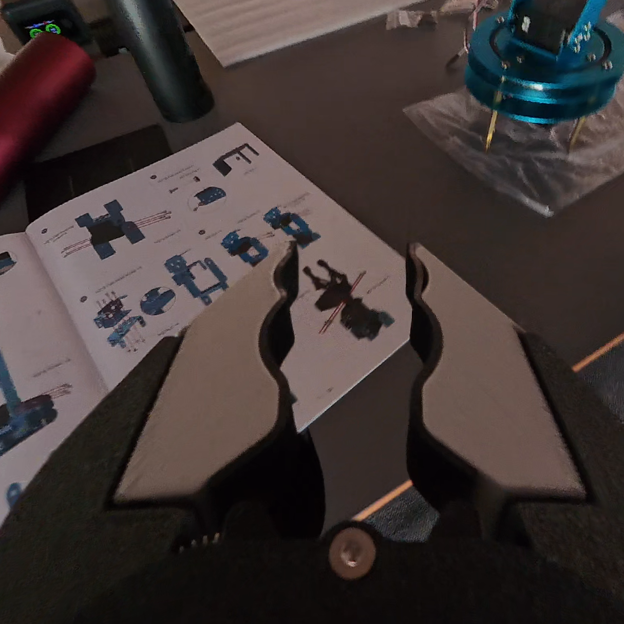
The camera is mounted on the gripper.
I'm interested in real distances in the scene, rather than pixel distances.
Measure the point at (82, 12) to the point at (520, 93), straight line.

Around 63 cm.

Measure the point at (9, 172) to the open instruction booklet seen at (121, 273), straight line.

Around 16 cm.

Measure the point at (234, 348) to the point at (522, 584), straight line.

Around 6 cm.

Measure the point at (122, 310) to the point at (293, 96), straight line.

Around 28 cm.

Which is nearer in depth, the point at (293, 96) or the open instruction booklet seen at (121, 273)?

The open instruction booklet seen at (121, 273).

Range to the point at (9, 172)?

Around 39 cm.

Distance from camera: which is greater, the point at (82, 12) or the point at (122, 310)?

The point at (82, 12).

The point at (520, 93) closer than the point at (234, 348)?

No.

